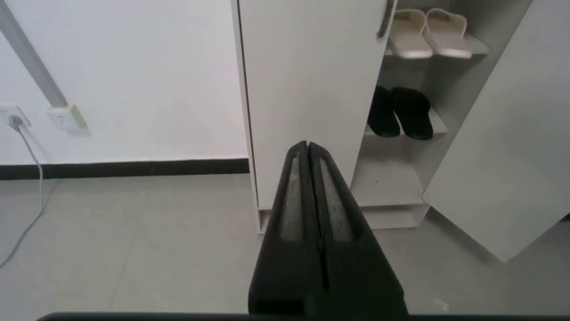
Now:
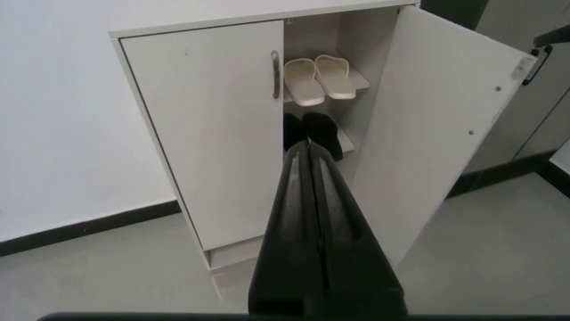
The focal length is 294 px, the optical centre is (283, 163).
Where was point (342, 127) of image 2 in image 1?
[434, 107]
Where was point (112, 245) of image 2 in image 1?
[173, 190]
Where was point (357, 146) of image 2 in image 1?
[452, 128]
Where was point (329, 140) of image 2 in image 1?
[419, 118]
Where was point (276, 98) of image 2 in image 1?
[380, 37]
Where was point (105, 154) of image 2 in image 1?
[185, 95]
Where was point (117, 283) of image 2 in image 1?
[171, 225]
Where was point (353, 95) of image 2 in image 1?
[468, 55]
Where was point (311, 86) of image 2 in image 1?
[417, 41]
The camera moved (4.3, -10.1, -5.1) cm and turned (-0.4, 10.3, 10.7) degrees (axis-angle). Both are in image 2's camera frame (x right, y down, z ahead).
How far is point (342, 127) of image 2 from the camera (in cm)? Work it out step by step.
In image 1: (434, 107)
Lens distortion: small
Without the rotation = (434, 107) rotated by (0.4, -10.3, -10.7) degrees = (361, 88)
Parallax in y = 88 - 127 = -39 px
Pixels from centre = 88 - 163 = -75 px
Depth = (focal length · move down - pixels from centre · move ahead) / parallax = (294 · (-10.1) - (-75) · (-5.1)) / (-39) = (-2969.4 - 382.5) / (-39) = -3351.9 / (-39) = 85.9 cm
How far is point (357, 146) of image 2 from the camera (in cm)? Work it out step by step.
In image 1: (452, 128)
Lens distortion: small
Without the rotation = (452, 128) rotated by (0.4, -10.3, -10.7) degrees = (379, 105)
Parallax in y = 105 - 146 = -41 px
Pixels from centre = 105 - 163 = -58 px
Depth = (focal length · move down - pixels from centre · move ahead) / parallax = (294 · (-10.1) - (-58) · (-5.1)) / (-41) = (-2969.4 - 295.8) / (-41) = -3265.2 / (-41) = 79.6 cm
